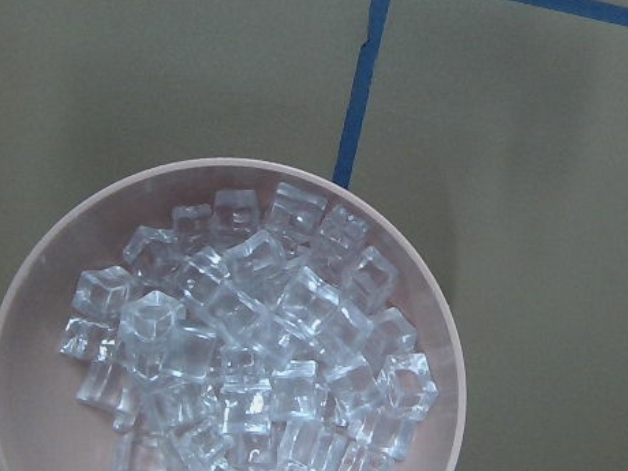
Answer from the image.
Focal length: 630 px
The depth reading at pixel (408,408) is 30.4 centimeters.
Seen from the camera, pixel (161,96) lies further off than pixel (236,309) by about 5.1 centimeters.
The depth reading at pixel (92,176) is 36.2 centimeters.
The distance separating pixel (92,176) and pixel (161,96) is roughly 6.0 centimeters.
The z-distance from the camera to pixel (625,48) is 33.9 centimeters.
